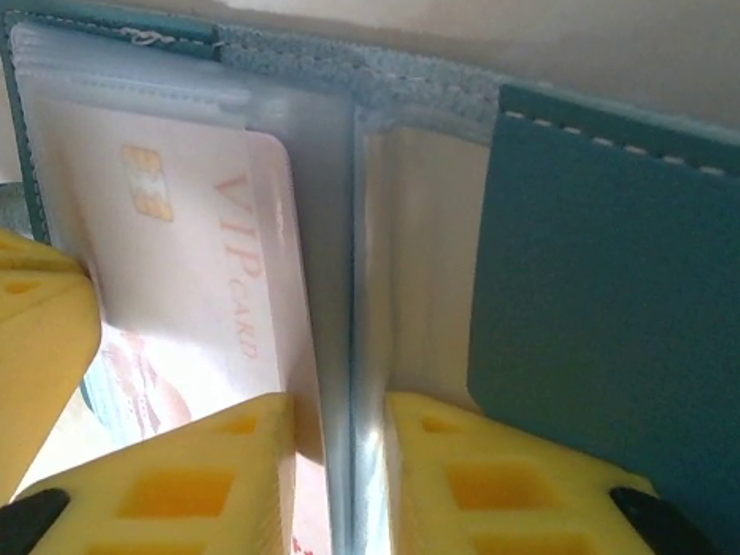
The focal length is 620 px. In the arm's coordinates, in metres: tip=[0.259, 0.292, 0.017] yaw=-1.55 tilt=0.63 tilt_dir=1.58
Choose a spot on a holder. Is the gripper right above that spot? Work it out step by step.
Holder: at (653, 321)
Going straight down, the gripper lands at: (342, 422)
Gap right in the picture ≈ 0.036 m
Gap up in the picture ≈ 0.033 m
Picture right, in the arm's axes = (cos(yaw), sin(yaw)) = (cos(-1.55), sin(-1.55)) = (0.021, -1.000)
Picture up, in the arm's axes = (-sin(yaw), cos(yaw)) = (1.000, 0.021)
Move = gap right · picture right + gap up · picture up = 0.036 · (0.021, -1.000) + 0.033 · (1.000, 0.021) = (0.034, -0.035) m
Goal = tip + move = (0.259, 0.292) + (0.034, -0.035) = (0.293, 0.257) m
Distance to move = √(0.034² + (-0.035)²) = 0.049 m
Lined up (within 0.02 m)? 0.049 ≥ 0.02, so no
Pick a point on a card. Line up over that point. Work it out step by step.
Card: at (214, 261)
Going straight down, the gripper lands at: (342, 422)
Gap right in the picture ≈ -0.021 m
Gap up in the picture ≈ 0.022 m
Picture right, in the arm's axes = (cos(yaw), sin(yaw)) = (cos(-1.55), sin(-1.55)) = (0.021, -1.000)
Picture up, in the arm's axes = (-sin(yaw), cos(yaw)) = (1.000, 0.021)
Move = gap right · picture right + gap up · picture up = -0.021 · (0.021, -1.000) + 0.022 · (1.000, 0.021) = (0.022, 0.021) m
Goal = tip + move = (0.259, 0.292) + (0.022, 0.021) = (0.281, 0.313) m
Distance to move = √(0.022² + 0.021²) = 0.030 m
Already lined up (within 0.02 m)? 0.030 ≥ 0.02, so no
